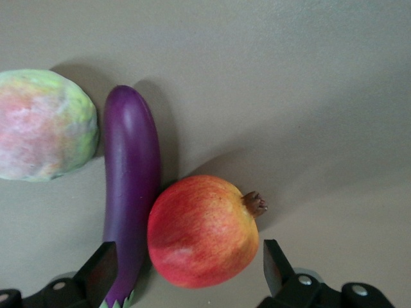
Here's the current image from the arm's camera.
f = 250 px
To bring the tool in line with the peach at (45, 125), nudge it left.
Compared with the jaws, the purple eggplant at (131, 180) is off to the left.
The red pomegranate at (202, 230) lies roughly 1 inch from the fingertips.
